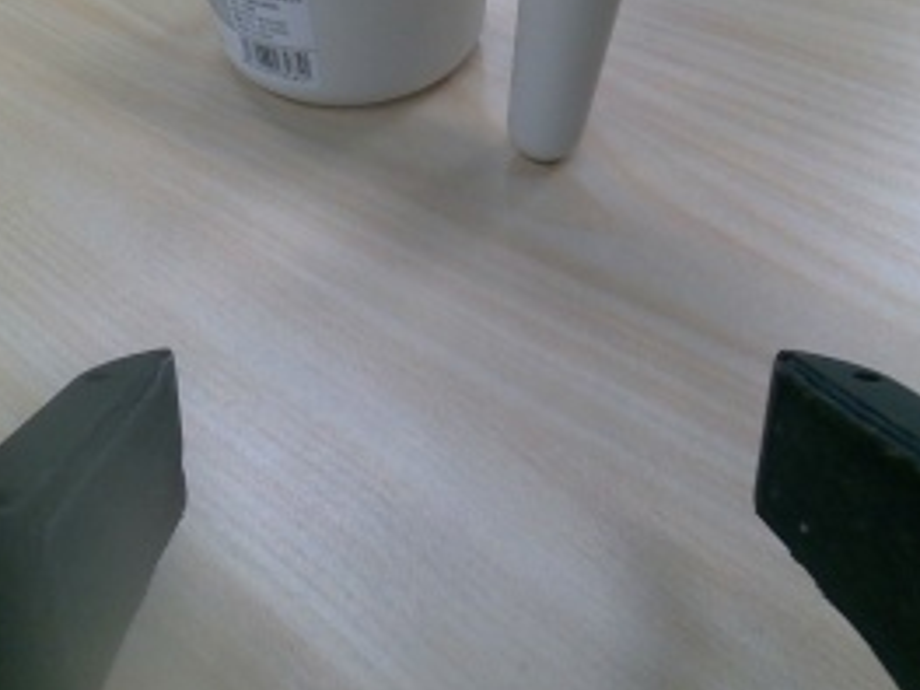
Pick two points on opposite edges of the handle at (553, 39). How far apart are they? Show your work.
True size ≈ 1.8 cm
Edge pixels: (514, 35), (605, 45)
Size in pixels = √((605 - 514)² + (45 - 35)²) = 92 px
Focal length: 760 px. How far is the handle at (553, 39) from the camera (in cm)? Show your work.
Distance = focal length × true size / size in pixels = 760 × 1.8 / 92 = 14.9 cm
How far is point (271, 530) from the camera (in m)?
0.13
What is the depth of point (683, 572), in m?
0.12
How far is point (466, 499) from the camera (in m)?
0.13
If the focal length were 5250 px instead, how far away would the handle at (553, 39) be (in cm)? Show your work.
Distance = focal length × true size / size in pixels = 5250 × 1.8 / 92 = 102.7 cm
